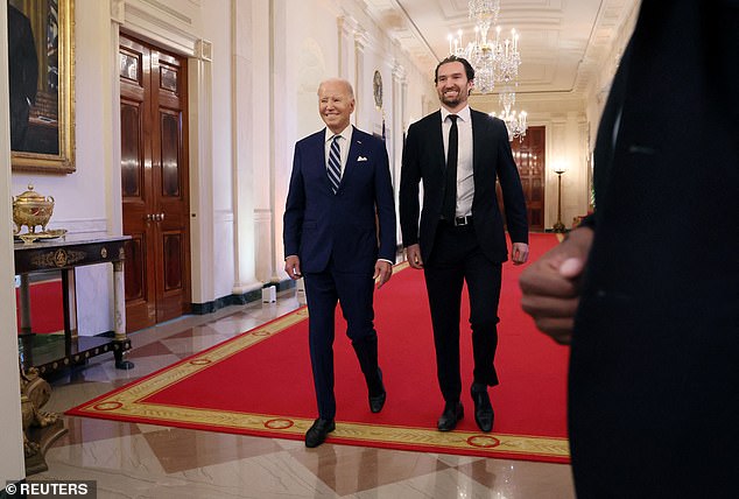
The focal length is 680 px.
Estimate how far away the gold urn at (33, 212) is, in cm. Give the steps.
Edges: (31, 185), (31, 233)
Physical span: about 28.4 cm
Span in pixels = 233 - 185 = 48 px
Depth = focal length * physical span / span in pixels = 680 * 28.4 / 48 = 402.3 cm
